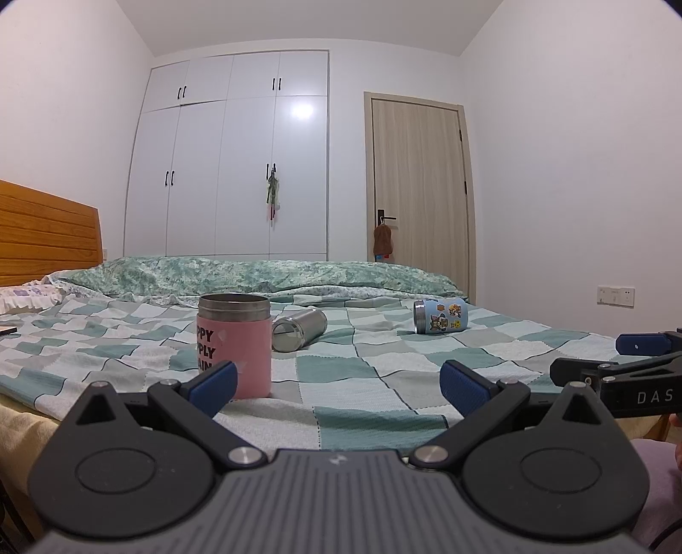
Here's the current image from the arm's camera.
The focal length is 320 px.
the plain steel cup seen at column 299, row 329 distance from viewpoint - 0.6 m
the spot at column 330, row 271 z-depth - 1.2 m
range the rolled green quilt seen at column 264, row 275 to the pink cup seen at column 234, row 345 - 0.9 m
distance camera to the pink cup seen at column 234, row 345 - 0.3 m
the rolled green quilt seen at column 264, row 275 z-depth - 1.2 m
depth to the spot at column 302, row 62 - 2.3 m
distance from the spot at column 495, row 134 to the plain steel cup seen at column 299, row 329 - 2.4 m
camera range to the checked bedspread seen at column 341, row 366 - 0.4 m
